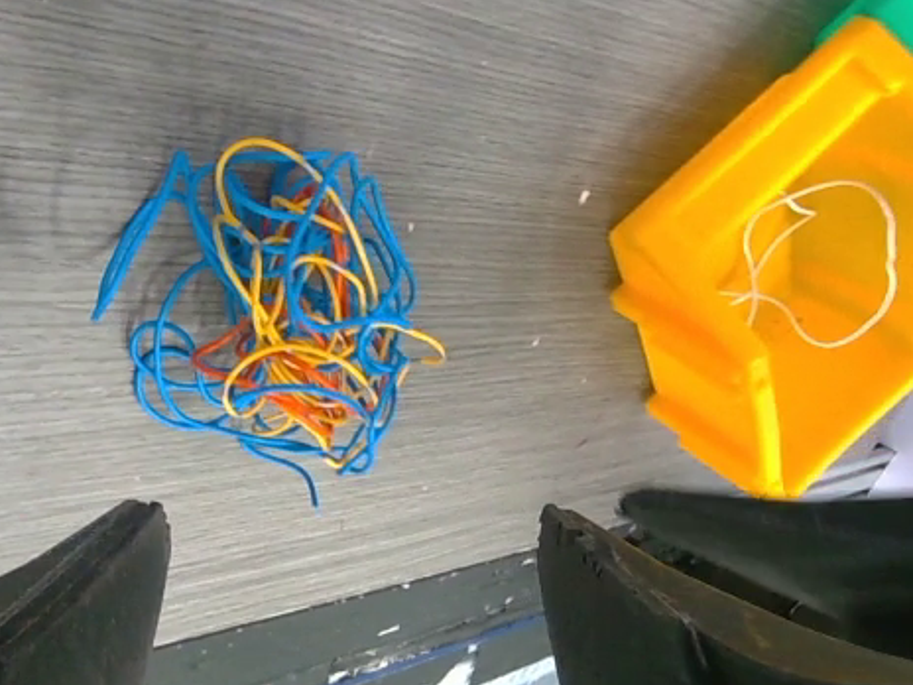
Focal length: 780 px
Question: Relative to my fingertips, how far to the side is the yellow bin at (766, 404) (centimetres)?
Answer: right: 15.7

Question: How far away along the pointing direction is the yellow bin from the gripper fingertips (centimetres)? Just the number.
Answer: 11.1

